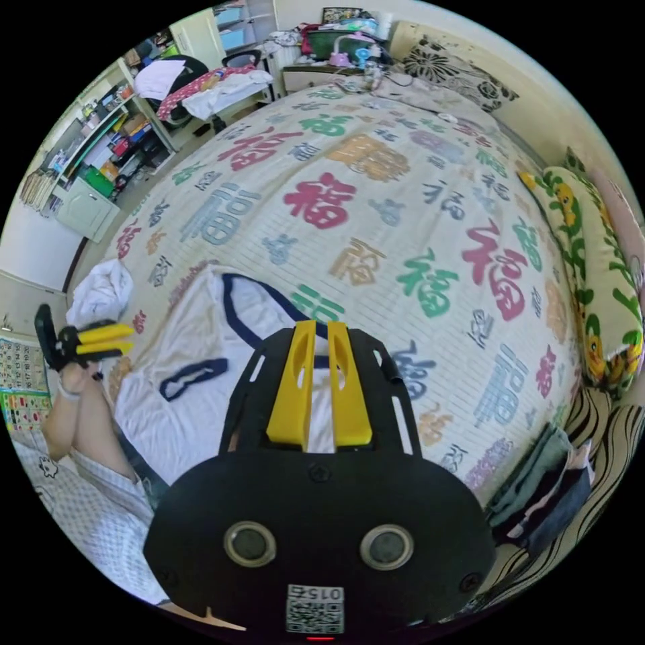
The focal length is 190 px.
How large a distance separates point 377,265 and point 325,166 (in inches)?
10.31

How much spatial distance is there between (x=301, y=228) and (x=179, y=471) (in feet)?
1.80

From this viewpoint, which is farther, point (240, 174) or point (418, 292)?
point (240, 174)

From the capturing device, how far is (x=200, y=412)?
0.27 m

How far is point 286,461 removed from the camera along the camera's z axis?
4.7 cm

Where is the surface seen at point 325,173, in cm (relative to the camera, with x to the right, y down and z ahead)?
(0.5, -32.5, 32.2)

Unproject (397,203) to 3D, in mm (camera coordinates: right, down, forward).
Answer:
(144, -241, 308)

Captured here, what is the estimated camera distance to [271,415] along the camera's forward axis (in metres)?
0.07

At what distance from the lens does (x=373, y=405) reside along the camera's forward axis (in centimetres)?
6.9

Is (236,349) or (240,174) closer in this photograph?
(236,349)

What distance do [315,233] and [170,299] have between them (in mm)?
304

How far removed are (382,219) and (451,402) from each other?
34.3cm

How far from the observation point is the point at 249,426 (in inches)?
2.38

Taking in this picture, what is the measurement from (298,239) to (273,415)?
0.30 metres

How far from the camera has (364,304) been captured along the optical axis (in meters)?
0.28

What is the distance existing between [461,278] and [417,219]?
13.8 cm

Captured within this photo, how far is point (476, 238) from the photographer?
0.30 metres

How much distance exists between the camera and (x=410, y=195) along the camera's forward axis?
0.31m

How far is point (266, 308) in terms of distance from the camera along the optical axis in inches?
11.40

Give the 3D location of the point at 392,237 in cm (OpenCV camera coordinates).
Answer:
(12.0, -15.8, 29.8)
